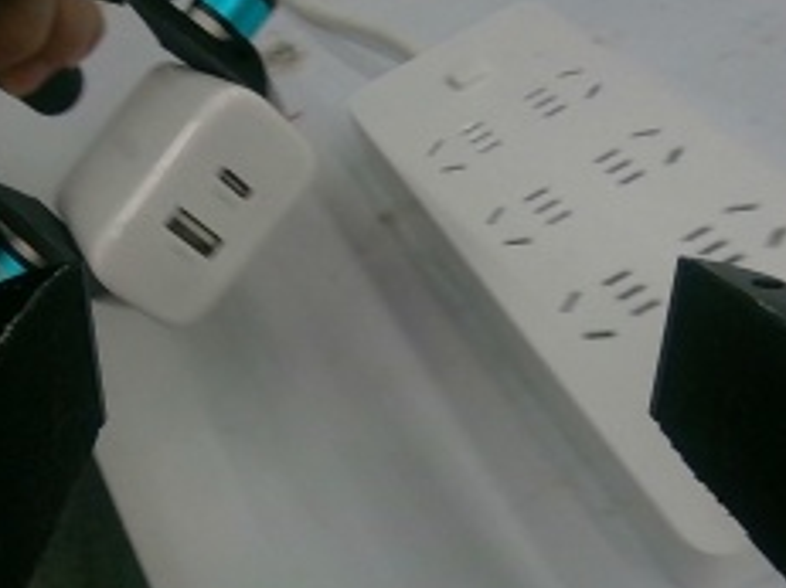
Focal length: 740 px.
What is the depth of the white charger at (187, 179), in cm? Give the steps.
Real size ≈ 4.8 cm
Opposite edges: (106, 284), (254, 93)
Size in the image = √((254 − 106)² + (284 − 93)²) = 242 px
Distance from the camera = focal length × real size / size in the image = 740 × 4.8 / 242 = 14.7 cm
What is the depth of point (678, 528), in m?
0.16
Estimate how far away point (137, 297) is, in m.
0.15
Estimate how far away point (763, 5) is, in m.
0.29
